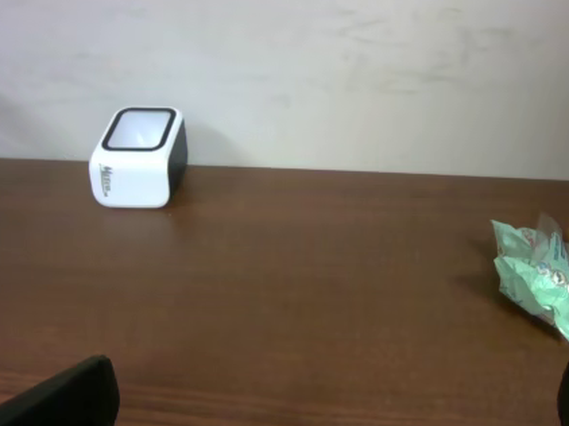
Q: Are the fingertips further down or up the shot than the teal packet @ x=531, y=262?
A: Down.
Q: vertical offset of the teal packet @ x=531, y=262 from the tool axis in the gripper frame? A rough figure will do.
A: Down: 11 centimetres.
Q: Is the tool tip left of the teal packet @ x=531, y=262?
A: yes
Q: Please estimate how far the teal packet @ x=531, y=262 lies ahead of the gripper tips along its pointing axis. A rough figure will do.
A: About 24 centimetres.
